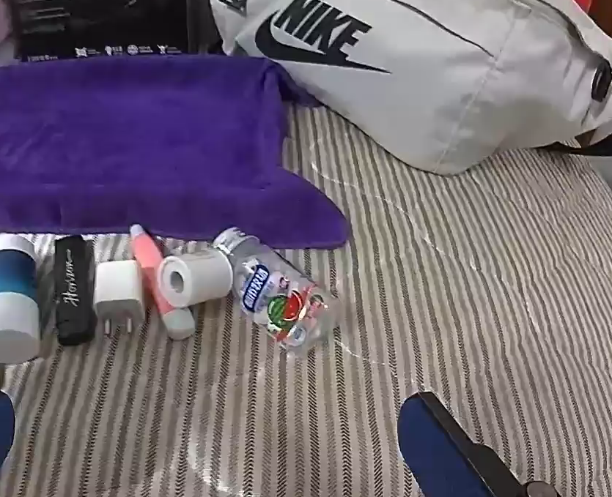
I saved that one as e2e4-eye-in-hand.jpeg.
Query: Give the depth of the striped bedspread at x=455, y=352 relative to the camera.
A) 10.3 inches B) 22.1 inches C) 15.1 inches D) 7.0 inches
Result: A
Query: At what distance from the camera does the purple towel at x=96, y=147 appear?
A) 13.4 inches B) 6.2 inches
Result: A
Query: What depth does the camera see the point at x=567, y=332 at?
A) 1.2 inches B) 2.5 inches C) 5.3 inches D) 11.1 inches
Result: D
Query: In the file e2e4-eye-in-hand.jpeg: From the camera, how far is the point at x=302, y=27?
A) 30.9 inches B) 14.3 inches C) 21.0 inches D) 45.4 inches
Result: B
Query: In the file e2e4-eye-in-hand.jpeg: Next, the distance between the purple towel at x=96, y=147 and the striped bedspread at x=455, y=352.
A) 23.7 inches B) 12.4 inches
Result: B
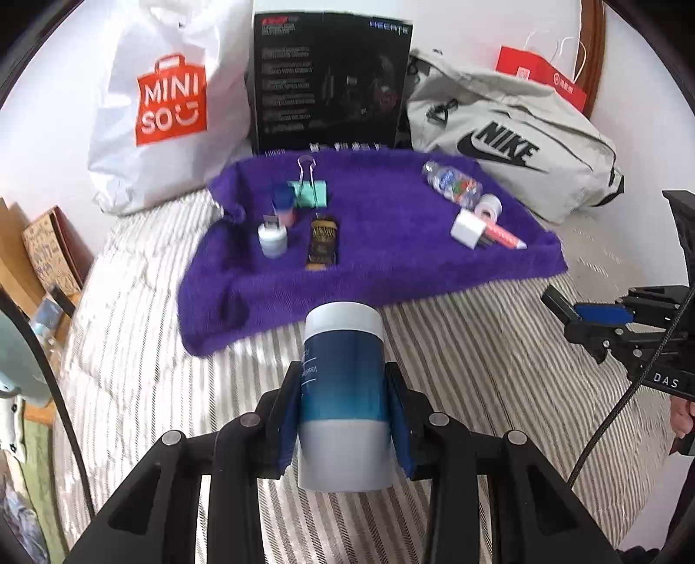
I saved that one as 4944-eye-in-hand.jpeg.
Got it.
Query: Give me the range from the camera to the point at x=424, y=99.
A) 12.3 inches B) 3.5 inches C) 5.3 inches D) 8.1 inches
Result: A
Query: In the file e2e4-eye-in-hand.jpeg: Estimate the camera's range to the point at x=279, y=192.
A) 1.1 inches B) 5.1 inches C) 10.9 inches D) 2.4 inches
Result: C
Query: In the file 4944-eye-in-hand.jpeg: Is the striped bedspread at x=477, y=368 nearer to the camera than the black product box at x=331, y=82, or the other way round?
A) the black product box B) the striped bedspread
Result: B
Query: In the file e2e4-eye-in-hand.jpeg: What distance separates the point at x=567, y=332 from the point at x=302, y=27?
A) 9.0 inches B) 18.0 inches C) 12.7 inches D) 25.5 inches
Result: C
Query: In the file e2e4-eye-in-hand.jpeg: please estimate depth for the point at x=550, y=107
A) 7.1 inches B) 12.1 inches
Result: B
